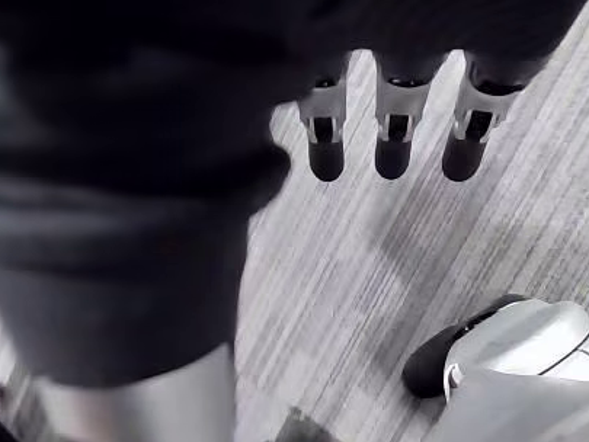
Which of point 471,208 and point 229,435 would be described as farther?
point 471,208

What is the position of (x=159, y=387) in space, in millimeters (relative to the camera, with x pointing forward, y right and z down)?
(69, -21, 26)

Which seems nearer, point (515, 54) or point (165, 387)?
point (165, 387)

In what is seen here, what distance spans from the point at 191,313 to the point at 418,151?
0.574 meters

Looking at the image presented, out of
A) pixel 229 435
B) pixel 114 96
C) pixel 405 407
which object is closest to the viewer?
pixel 114 96

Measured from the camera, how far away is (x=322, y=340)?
60.5 cm

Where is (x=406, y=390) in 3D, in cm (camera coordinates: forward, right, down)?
(55.2, 14.7, 22.3)

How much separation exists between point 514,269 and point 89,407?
21.61 inches

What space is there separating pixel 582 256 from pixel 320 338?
0.347 meters

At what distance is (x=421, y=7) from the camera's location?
0.242 ft

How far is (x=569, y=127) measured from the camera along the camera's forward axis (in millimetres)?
540

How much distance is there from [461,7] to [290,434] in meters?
0.625

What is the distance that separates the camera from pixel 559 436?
14.0 centimetres

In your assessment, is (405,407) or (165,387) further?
(405,407)

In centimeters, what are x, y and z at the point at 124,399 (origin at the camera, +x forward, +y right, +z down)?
(6.9, -2.7, 2.8)

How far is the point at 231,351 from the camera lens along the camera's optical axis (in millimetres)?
77

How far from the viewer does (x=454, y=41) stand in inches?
3.24

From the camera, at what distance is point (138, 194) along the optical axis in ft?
0.186

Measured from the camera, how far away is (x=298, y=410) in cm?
60.1

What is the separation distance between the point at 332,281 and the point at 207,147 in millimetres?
568

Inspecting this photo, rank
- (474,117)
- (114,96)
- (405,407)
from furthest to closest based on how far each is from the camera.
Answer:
(405,407) > (474,117) > (114,96)

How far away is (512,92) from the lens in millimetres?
135

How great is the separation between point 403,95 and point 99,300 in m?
0.123
